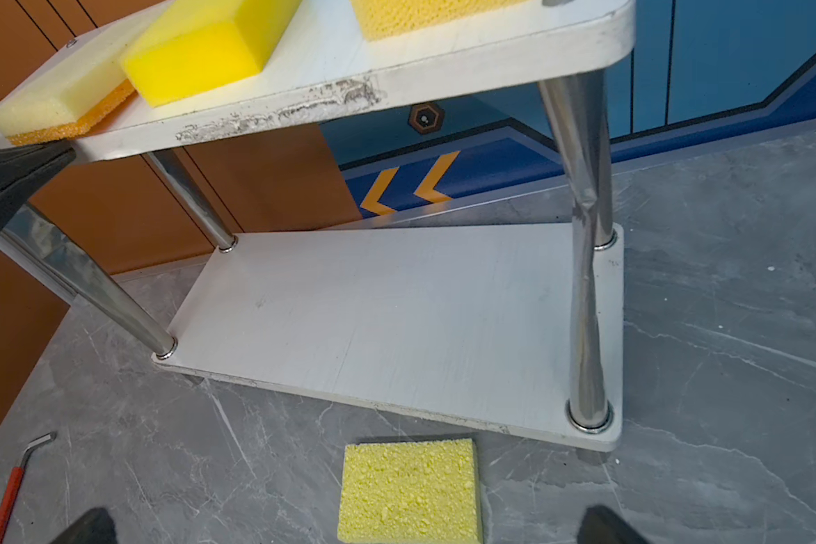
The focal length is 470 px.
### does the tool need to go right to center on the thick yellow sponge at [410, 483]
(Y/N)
Y

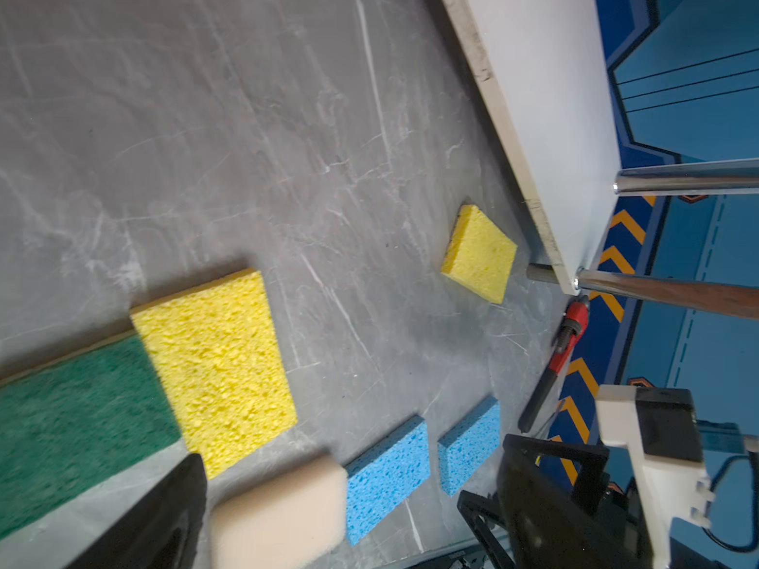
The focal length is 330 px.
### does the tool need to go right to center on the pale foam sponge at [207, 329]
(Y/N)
N

